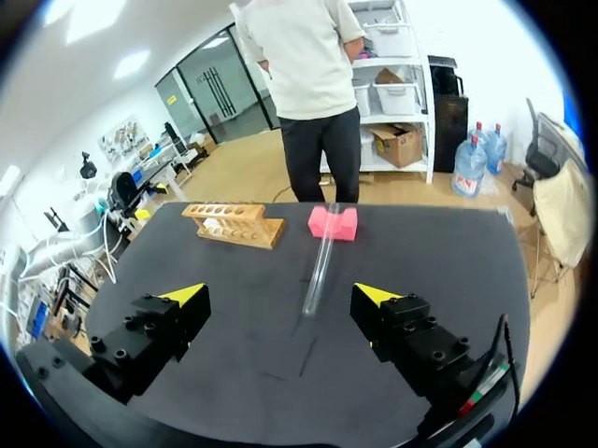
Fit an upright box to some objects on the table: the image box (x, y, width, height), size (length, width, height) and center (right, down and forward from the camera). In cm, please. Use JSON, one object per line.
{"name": "pink foam block", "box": [308, 206, 50, 35], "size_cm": [8.3, 4.5, 3.9], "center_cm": [6.5, 0.1, 35.3]}

